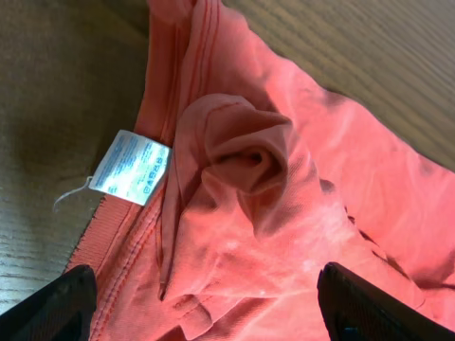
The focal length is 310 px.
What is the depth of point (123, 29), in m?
0.153
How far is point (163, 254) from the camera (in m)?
0.155
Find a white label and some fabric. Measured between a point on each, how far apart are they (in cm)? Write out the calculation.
White label: at (131, 170), depth ~ 14.8 cm
Fabric: at (297, 190), depth ~ 14.3 cm
Gap in the image plane ~ 7.9 cm
Depth gap = 14.8 - 14.3 = 0.5 cm
Distance = sqrt(gap in the image plane**2 + depth gap**2) = sqrt(7.9**2 + 0.5**2) = 7.9 cm
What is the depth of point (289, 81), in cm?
19.0
